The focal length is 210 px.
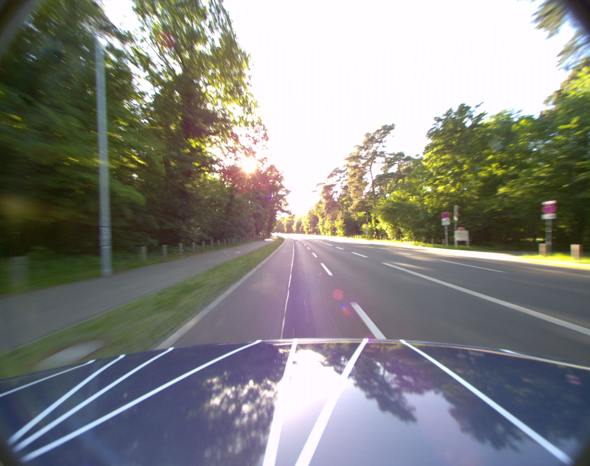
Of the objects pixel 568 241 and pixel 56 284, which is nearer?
pixel 56 284

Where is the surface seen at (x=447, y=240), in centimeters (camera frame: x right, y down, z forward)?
(1762, 65, 2414)

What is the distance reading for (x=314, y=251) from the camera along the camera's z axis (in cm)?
1726

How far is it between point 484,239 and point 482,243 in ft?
1.53

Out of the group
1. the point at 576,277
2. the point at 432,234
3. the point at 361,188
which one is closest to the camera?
the point at 576,277

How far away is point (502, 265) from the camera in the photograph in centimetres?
919

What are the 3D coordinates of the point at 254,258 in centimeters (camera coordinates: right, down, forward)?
(-274, 150, 1365)

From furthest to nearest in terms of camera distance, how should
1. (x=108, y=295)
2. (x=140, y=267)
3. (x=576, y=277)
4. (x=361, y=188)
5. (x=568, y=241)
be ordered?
(x=361, y=188) → (x=568, y=241) → (x=140, y=267) → (x=576, y=277) → (x=108, y=295)

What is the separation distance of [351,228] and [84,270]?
189 ft

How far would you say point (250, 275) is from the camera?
8.52 m

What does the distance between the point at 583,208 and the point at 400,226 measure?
49.5 ft

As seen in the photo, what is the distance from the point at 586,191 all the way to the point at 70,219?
110 feet

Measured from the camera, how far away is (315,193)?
75.3 meters

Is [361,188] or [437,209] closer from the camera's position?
[437,209]

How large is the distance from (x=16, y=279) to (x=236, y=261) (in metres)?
7.72

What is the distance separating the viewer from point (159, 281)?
24.3 ft

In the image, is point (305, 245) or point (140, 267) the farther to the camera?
point (305, 245)

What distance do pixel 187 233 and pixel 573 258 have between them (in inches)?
974

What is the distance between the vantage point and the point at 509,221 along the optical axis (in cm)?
1905

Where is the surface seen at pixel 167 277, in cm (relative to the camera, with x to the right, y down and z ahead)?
(-491, 162, 792)

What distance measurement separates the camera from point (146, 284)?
22.9ft

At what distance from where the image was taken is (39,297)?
17.9ft

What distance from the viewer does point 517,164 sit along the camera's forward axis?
75.8ft
